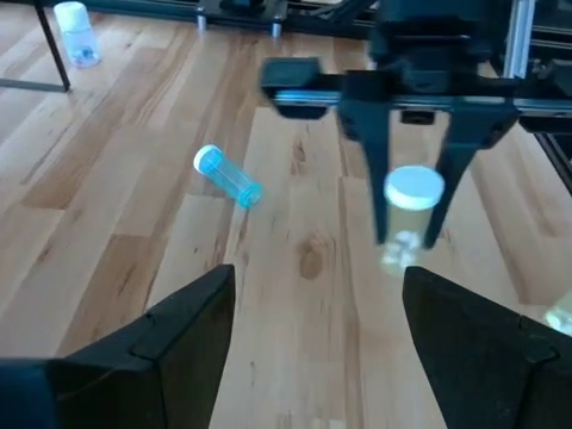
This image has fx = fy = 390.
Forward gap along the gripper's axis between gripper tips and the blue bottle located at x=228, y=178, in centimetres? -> approx. 22.1 cm
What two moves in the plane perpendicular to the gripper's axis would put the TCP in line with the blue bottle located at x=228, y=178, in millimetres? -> left 65 mm; down 24 mm
